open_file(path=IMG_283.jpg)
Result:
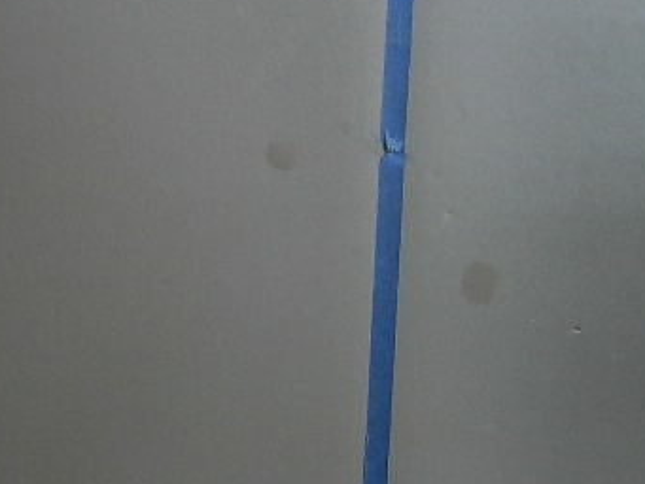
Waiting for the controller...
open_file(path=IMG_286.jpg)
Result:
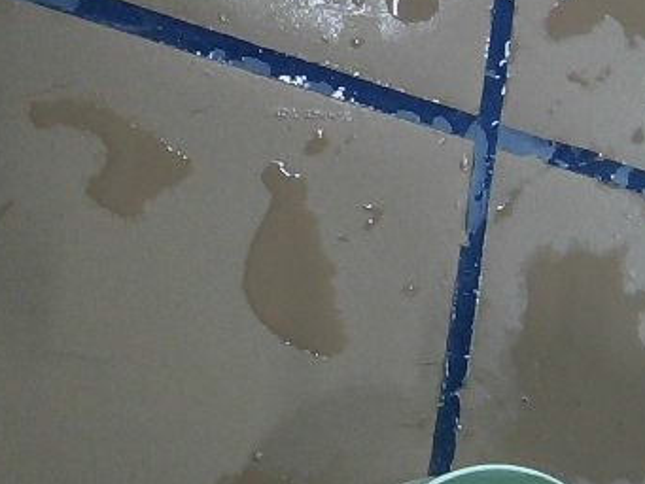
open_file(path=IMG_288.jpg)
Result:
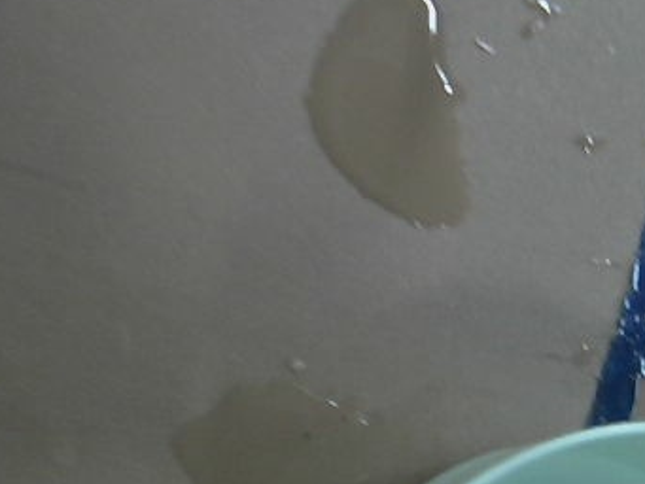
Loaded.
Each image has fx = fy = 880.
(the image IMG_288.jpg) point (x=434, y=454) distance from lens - 19 centimetres
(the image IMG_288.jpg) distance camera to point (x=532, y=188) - 20 centimetres
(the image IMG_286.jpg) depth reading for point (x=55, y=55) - 28 centimetres
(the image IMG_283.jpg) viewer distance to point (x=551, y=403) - 36 centimetres
